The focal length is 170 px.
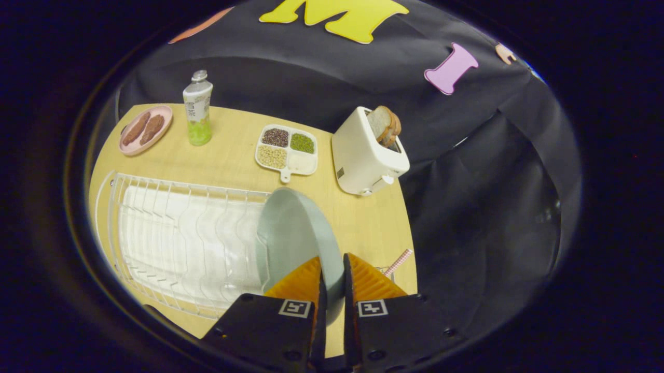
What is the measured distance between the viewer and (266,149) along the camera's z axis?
0.390 metres

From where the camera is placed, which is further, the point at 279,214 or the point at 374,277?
the point at 279,214

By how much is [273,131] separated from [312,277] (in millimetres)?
454

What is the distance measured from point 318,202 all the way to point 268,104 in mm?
409

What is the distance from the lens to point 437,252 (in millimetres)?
735

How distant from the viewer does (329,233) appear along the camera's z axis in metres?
0.130

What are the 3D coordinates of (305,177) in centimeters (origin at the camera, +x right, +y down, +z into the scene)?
(-8.2, -3.9, 43.1)

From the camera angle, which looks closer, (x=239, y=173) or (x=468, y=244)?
(x=239, y=173)

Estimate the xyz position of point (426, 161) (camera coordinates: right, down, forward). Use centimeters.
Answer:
(50.1, -19.0, 82.8)

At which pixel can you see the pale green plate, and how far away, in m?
(290, 233), 0.210 m

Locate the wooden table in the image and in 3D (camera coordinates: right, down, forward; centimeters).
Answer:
[228,155], at (-26.5, -9.9, 33.9)

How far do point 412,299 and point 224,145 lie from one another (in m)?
0.478

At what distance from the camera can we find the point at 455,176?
70.5 centimetres

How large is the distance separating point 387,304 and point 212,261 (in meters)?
0.313

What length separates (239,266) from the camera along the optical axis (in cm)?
24.4

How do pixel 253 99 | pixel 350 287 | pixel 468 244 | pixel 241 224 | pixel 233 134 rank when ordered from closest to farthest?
pixel 350 287, pixel 241 224, pixel 233 134, pixel 253 99, pixel 468 244

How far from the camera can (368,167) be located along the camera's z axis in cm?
36.3

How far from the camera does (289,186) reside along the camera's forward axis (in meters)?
0.394

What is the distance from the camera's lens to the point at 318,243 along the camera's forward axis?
0.117 metres
